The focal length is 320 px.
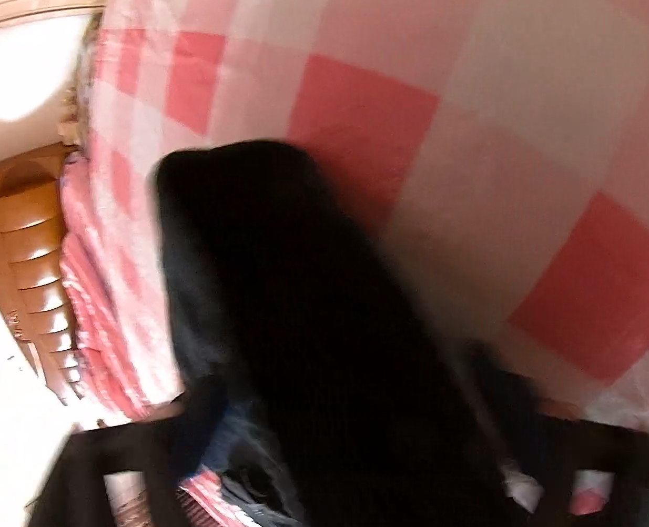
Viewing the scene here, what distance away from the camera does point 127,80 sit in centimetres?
16.4

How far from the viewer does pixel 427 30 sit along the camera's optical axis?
64 mm

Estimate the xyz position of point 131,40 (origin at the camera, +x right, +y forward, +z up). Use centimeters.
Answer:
(-13.3, 14.8, 14.5)

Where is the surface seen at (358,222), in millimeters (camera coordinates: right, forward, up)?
(11, 99, 13)

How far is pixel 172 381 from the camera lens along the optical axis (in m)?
0.326

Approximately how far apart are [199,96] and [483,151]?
0.392 feet

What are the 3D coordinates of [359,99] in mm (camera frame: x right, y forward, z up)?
(9, 83, 46)

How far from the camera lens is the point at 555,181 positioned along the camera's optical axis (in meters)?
0.060

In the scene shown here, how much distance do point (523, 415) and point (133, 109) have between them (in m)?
0.246

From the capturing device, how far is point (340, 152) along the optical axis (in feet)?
0.308

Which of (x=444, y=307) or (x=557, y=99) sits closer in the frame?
(x=557, y=99)

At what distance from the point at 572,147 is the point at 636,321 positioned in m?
0.050

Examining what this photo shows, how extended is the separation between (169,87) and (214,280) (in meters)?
0.114

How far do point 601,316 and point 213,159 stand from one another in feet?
0.436

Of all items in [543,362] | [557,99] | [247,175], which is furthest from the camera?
[247,175]

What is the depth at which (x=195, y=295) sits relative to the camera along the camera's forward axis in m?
0.101

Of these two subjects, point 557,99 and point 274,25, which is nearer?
point 557,99

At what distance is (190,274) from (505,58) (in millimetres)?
109

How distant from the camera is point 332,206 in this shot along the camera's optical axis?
10.1 centimetres

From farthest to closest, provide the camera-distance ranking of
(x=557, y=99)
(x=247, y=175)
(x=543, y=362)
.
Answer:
(x=247, y=175), (x=543, y=362), (x=557, y=99)

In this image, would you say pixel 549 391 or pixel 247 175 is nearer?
pixel 549 391

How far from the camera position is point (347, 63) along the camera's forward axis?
0.080 metres

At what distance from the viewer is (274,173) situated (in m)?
0.105
